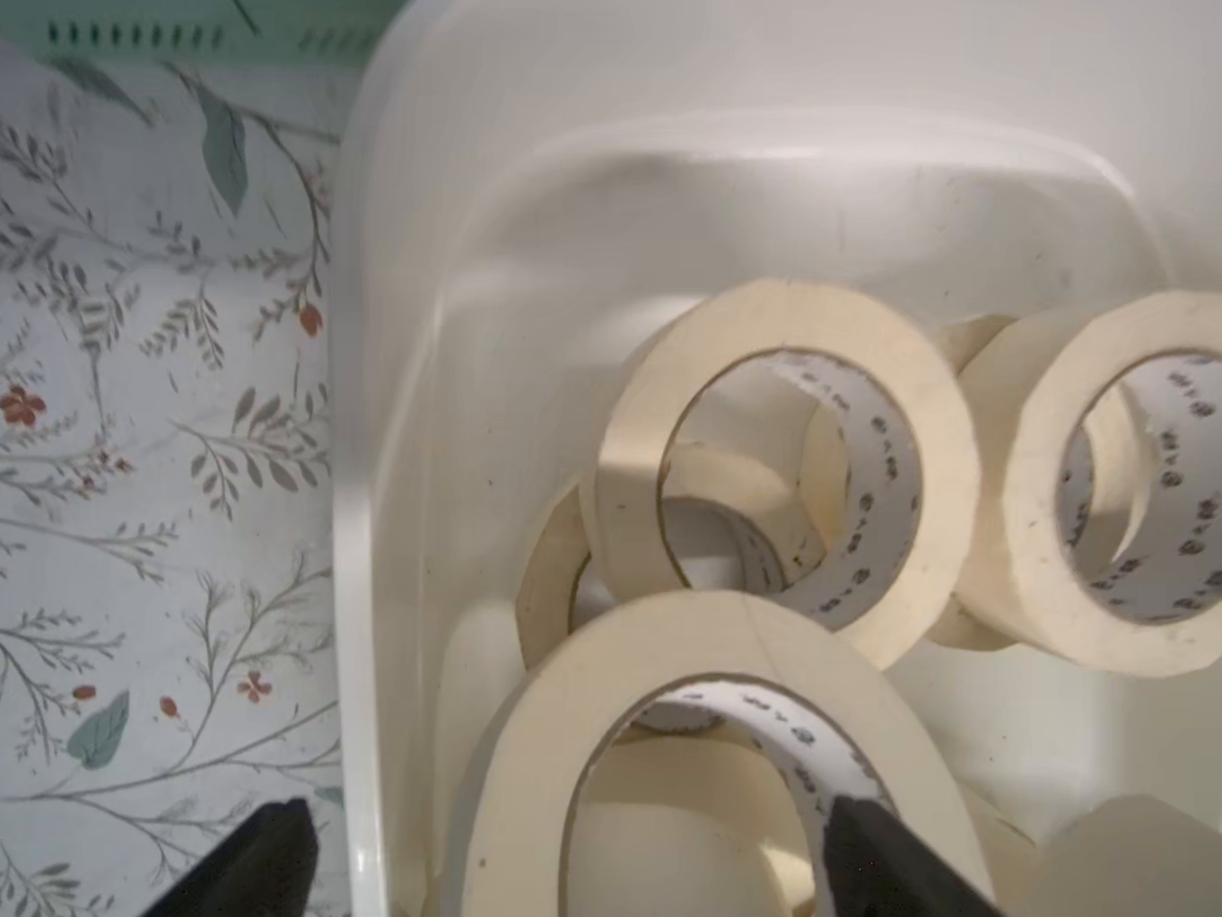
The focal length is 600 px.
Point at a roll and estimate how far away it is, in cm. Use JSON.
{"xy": [1211, 372], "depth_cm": 19.2}
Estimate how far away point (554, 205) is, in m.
0.23
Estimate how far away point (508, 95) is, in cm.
17.3
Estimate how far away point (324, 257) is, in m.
0.22
